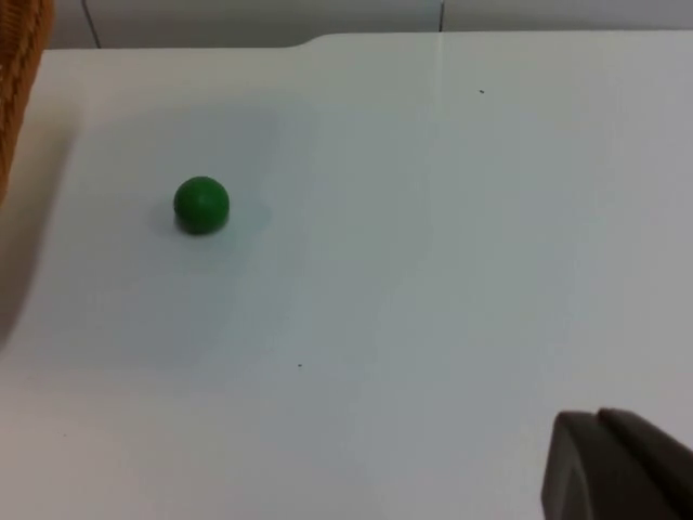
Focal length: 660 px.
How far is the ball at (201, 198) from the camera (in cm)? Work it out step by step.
Actual size ~ 4.7 cm
Edge pixels: (201, 177), (201, 235)
Size in pixels = 235 - 177 = 58 px
Distance = focal length * actual size / size in pixels = 660 * 4.7 / 58 = 53.5 cm
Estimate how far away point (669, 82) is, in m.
0.68
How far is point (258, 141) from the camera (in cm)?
62.6
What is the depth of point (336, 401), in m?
0.44
